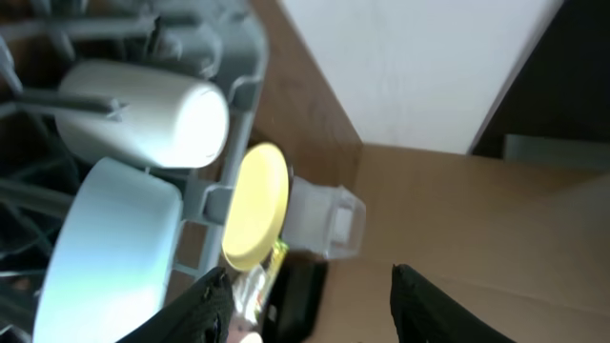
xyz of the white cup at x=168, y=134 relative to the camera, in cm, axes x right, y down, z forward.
[-8.2, -2.2, 18.1]
